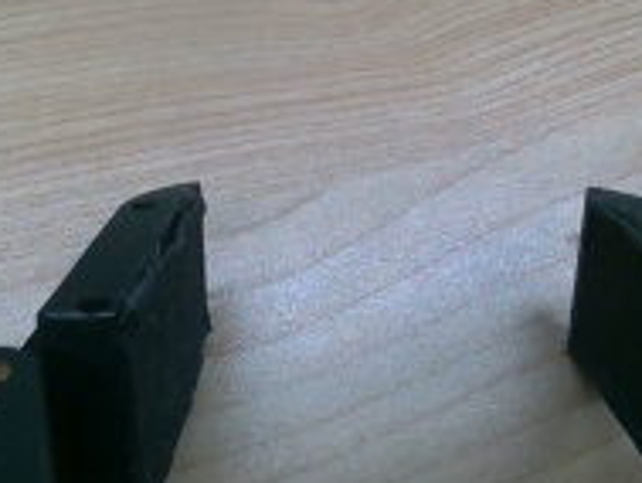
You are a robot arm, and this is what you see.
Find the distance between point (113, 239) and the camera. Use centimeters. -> That's 8.3 cm.
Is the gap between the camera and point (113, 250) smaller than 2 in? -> Nope
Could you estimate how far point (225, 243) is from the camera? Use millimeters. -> Its depth is about 116 mm.
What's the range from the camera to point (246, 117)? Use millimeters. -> About 127 mm from the camera.
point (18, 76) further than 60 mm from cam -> Yep
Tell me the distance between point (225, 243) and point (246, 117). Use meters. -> ~0.025 m
